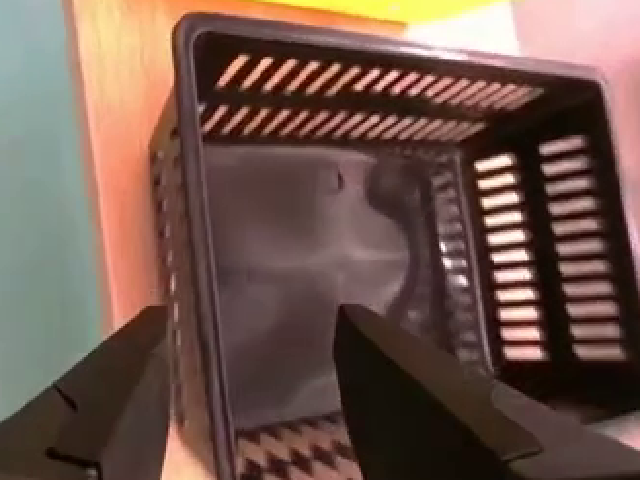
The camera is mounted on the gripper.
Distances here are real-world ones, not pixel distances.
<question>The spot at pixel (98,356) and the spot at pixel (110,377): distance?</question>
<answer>around 0.8 centimeters</answer>
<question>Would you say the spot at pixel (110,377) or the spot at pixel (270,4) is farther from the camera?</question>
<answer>the spot at pixel (270,4)</answer>
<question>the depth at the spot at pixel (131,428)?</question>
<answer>around 7.1 centimeters</answer>
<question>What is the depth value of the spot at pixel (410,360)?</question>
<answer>around 8.4 centimeters</answer>
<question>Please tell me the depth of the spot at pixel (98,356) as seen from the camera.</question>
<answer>around 8.2 centimeters</answer>
